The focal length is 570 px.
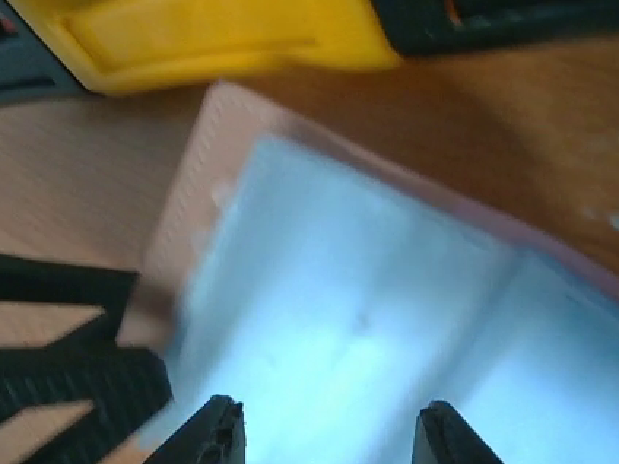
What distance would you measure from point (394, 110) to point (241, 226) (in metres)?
0.055

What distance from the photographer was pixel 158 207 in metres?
0.224

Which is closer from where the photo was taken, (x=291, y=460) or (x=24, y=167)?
(x=291, y=460)

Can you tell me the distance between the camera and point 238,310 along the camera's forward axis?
0.140 metres

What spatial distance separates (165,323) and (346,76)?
0.281 feet

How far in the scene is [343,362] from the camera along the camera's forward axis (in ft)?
0.456

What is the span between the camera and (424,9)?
4.12 inches

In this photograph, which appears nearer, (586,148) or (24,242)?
(586,148)

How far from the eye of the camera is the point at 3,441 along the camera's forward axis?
0.318 metres

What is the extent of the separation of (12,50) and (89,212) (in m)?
0.077

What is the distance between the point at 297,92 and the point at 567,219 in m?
0.090

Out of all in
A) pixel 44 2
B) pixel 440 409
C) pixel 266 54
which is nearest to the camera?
pixel 440 409

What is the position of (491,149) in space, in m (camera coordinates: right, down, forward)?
(0.044, -0.020, 0.137)

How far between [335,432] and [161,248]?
0.065m

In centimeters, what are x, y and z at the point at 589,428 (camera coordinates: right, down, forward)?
(5.8, 4.1, 11.7)

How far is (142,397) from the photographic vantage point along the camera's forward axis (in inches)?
5.06

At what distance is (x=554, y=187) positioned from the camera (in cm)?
12.8

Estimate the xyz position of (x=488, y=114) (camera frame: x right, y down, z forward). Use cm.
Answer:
(4.4, -2.9, 13.8)

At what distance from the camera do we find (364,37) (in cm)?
11.8

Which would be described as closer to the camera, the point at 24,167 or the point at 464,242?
the point at 464,242

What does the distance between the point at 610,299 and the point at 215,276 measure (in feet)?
0.292

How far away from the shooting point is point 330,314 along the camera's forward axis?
13.7 cm

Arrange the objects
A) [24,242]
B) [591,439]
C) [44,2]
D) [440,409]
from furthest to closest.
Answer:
1. [24,242]
2. [44,2]
3. [591,439]
4. [440,409]
